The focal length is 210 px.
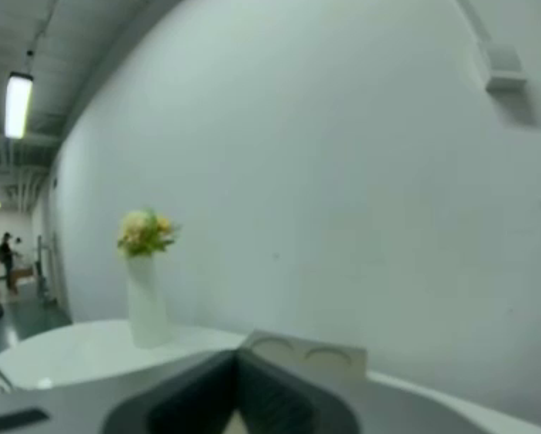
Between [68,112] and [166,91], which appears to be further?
[68,112]

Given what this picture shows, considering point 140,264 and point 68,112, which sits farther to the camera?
point 68,112

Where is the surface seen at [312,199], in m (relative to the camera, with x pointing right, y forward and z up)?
(0.090, 0.465, 0.038)

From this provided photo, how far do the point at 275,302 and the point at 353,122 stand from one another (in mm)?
435

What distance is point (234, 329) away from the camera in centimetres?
54.5

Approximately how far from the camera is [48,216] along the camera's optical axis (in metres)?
2.262

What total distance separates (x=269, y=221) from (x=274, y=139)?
19.8cm

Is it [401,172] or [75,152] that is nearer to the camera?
[401,172]

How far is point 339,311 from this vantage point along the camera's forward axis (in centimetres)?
42.2

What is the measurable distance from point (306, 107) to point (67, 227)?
7.721 ft

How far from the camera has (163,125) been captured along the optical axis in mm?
741

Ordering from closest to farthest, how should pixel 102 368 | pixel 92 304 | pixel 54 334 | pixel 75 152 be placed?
pixel 102 368, pixel 54 334, pixel 92 304, pixel 75 152

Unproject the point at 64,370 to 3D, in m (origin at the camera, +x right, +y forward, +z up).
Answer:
(-0.420, 0.246, -0.310)

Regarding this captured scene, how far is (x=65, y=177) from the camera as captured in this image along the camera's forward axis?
65.37 inches

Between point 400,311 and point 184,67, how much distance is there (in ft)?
3.255

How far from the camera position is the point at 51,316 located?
1.759 metres

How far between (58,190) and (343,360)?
3.121 metres

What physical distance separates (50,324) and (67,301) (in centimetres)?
47.6

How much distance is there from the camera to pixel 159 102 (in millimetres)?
767

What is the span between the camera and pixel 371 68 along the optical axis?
16.11 inches

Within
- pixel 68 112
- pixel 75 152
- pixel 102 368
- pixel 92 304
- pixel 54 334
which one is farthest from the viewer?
pixel 68 112

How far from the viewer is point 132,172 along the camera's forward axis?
848mm

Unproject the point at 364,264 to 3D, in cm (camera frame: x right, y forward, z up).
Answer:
(18.7, 40.6, -8.9)
